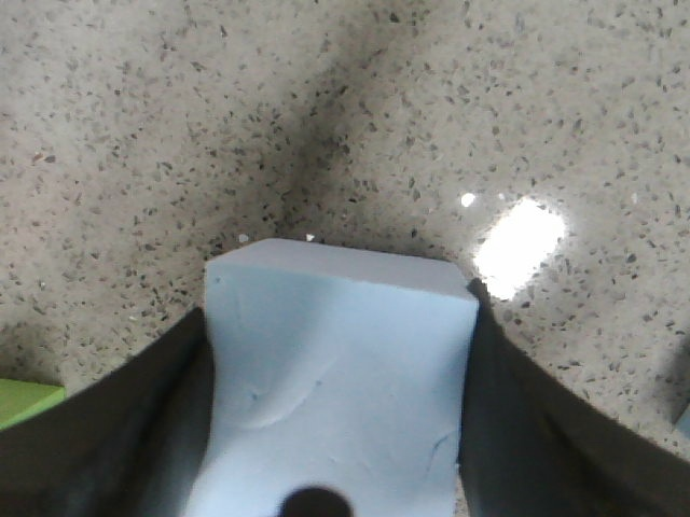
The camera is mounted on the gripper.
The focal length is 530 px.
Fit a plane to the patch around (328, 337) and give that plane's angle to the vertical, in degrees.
Approx. 87 degrees

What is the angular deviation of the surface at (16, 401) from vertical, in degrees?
Approx. 1 degree

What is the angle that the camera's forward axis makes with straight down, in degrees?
Approx. 8 degrees

